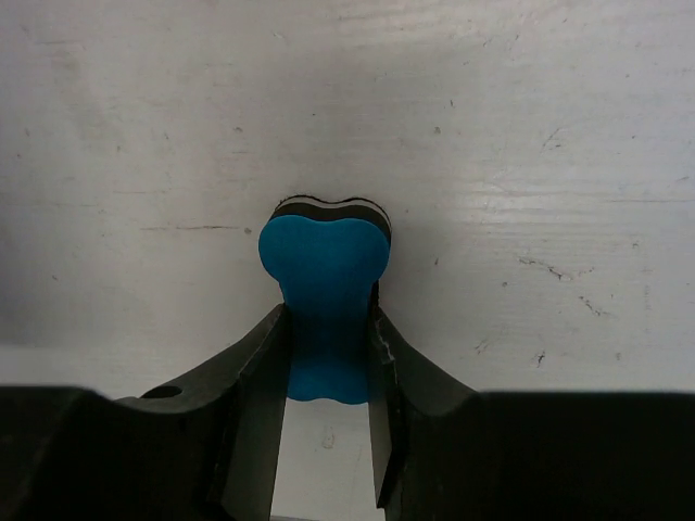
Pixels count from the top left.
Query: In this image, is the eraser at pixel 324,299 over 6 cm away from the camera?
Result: yep
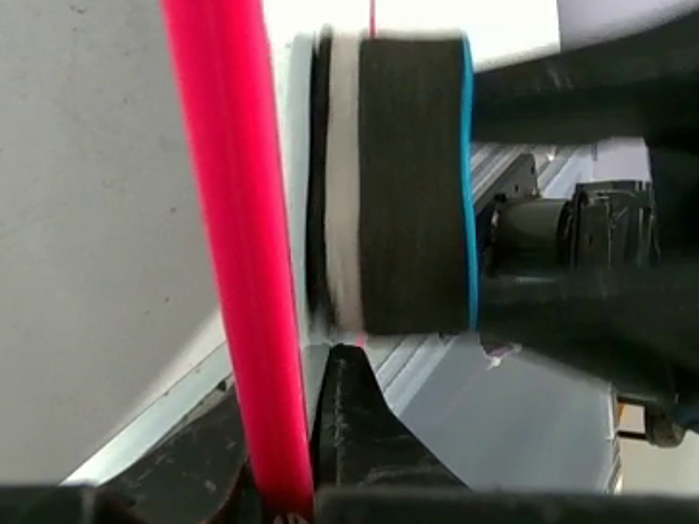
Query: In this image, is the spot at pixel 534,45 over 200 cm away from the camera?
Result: nope
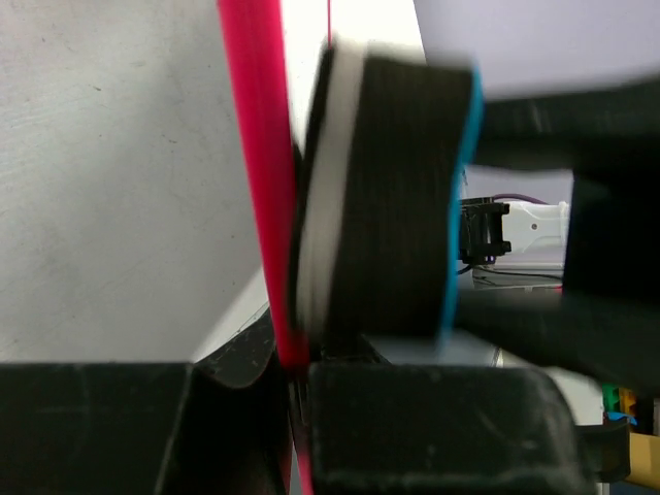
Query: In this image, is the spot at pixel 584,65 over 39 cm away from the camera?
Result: yep
